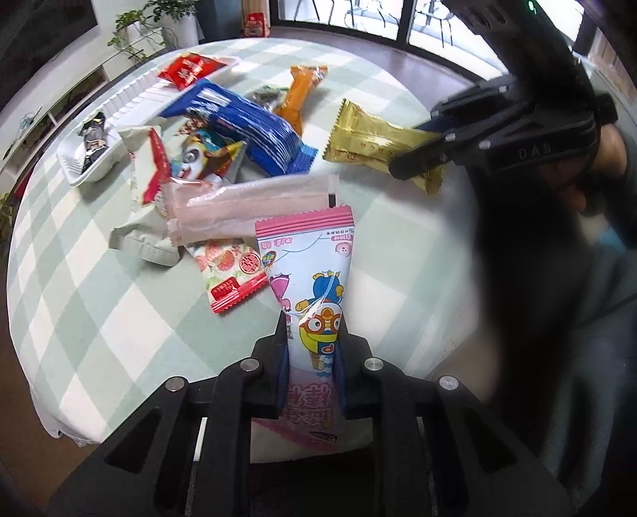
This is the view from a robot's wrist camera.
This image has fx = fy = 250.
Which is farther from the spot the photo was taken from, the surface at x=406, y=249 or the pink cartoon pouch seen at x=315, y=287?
Comparing the surface at x=406, y=249 with the pink cartoon pouch seen at x=315, y=287, the object at greater depth is the surface at x=406, y=249.
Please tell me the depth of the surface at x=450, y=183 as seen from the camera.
The surface at x=450, y=183 is at a depth of 7.5in.
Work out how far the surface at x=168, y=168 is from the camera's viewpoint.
Measured from the camera, the surface at x=168, y=168 is 6.7in away.
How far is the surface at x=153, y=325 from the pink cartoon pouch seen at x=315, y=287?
A straight line from the surface at x=153, y=325 to the pink cartoon pouch seen at x=315, y=287 would be 4.8in long.
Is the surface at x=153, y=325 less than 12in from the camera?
yep
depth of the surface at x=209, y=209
The surface at x=209, y=209 has a depth from the camera of 5.1in.
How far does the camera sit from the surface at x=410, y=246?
The scene depth at the surface at x=410, y=246 is 6.4in.
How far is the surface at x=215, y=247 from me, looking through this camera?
Judging by eye, the surface at x=215, y=247 is 5.8in from the camera.
